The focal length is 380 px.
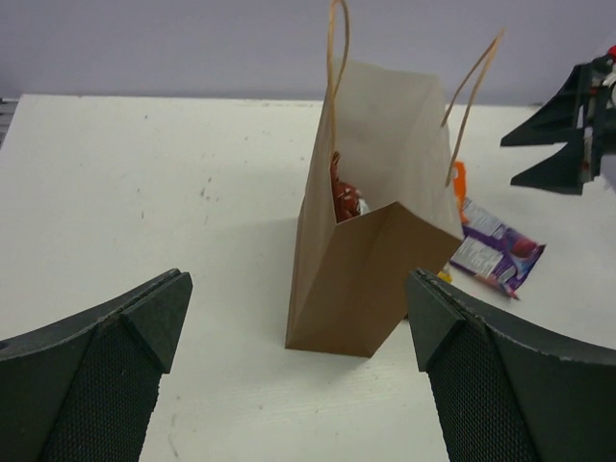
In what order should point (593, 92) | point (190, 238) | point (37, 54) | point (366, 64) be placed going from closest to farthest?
point (366, 64) → point (593, 92) → point (190, 238) → point (37, 54)

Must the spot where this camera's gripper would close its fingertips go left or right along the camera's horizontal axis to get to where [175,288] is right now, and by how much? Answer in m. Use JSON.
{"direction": "left", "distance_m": 0.043}

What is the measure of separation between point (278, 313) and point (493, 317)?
16.46 inches

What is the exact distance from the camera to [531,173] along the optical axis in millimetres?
510

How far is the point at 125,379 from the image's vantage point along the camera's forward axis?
0.345ft

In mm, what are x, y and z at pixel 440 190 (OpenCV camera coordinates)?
(106, -37, 315)

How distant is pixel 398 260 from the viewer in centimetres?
30.7

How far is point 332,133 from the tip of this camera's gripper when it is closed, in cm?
18.2

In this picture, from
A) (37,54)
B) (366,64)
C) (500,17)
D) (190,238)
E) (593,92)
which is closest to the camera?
(366,64)

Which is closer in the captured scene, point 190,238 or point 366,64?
point 366,64

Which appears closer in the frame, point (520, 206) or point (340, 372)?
point (340, 372)

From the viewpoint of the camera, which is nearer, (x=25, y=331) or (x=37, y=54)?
(x=25, y=331)

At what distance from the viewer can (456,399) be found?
88 millimetres

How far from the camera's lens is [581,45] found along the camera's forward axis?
2.569 ft

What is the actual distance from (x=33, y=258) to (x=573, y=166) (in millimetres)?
712

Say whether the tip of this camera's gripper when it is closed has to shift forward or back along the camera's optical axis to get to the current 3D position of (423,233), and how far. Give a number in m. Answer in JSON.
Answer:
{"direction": "forward", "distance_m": 0.130}

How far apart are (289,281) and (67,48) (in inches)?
20.17

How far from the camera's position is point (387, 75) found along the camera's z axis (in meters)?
0.374

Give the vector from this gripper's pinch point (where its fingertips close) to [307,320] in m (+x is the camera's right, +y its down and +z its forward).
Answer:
(0.001, 0.066, 0.246)

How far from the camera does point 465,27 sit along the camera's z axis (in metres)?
0.692

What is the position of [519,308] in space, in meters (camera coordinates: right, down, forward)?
(0.308, 0.111, 0.558)

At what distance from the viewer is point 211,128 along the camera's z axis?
2.172 feet

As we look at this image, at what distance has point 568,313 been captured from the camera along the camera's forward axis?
56.9 cm

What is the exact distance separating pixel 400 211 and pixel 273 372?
0.279 m

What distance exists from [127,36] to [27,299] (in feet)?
1.387

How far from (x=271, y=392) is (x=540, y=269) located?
47.0cm

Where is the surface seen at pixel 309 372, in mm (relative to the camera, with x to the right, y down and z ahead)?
(-6, 169, 456)
